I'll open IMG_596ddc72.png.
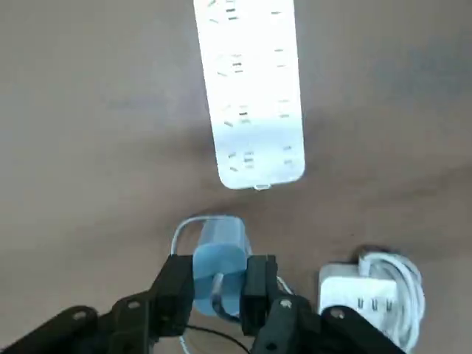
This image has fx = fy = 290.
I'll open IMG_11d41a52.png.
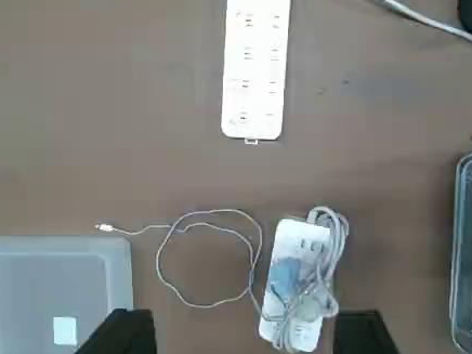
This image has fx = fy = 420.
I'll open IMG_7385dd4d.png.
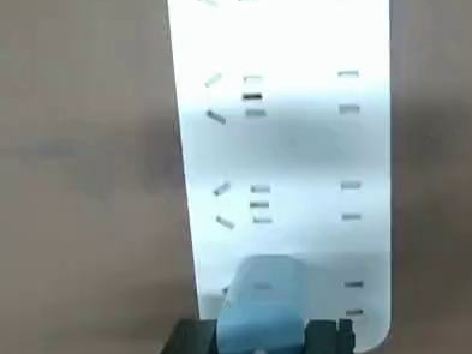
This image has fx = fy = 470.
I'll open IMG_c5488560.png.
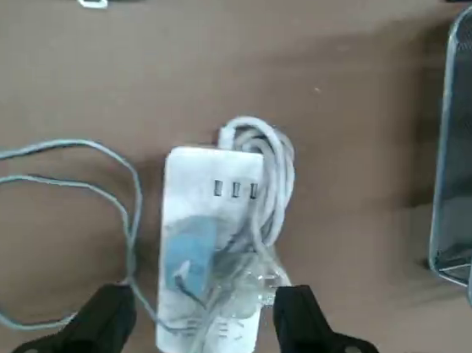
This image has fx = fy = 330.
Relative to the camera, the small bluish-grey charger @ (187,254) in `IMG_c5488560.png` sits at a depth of 214 mm.
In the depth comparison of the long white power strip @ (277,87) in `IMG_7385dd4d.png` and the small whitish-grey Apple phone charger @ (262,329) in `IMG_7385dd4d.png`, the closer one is the small whitish-grey Apple phone charger.
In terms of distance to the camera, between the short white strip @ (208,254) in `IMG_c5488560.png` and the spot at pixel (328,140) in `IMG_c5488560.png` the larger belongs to the spot at pixel (328,140) in `IMG_c5488560.png`.
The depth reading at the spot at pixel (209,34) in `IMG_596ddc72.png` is 243 mm.
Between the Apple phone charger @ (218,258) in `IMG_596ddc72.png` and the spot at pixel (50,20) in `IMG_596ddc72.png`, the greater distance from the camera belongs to the spot at pixel (50,20) in `IMG_596ddc72.png`.
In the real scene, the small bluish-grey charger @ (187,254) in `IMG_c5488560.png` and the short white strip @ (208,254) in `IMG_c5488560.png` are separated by 16 mm, point to point.
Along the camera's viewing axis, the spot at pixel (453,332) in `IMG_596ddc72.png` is 347 mm out.
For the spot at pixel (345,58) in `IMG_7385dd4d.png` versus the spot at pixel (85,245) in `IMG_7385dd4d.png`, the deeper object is the spot at pixel (85,245) in `IMG_7385dd4d.png`.
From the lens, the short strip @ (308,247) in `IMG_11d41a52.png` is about 562 mm away.
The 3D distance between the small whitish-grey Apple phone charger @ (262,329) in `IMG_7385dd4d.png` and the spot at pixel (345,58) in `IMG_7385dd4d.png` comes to 107 mm.
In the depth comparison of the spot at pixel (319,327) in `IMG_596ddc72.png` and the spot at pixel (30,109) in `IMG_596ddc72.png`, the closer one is the spot at pixel (319,327) in `IMG_596ddc72.png`.
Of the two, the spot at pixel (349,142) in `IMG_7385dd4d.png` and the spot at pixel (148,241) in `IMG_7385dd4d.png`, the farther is the spot at pixel (148,241) in `IMG_7385dd4d.png`.
